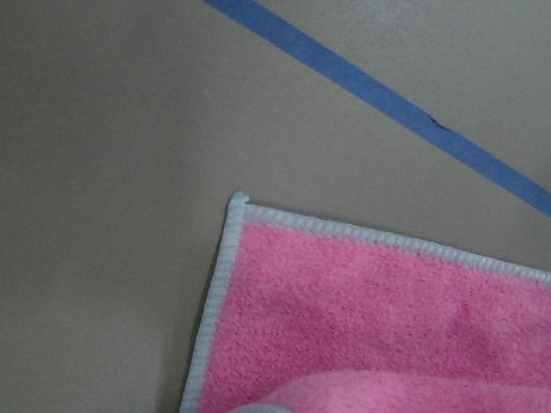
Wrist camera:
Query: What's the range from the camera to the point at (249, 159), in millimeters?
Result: Estimated at 204 millimeters.
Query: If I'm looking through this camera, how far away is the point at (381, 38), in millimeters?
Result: Around 222 millimeters.
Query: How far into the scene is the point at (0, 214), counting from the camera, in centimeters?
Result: I'd estimate 17.3 centimeters.
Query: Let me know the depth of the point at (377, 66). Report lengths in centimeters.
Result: Looks like 22.2 centimeters.
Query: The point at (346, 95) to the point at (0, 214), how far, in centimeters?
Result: About 13.0 centimeters, straight-line.
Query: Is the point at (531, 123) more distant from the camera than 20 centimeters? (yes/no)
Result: yes
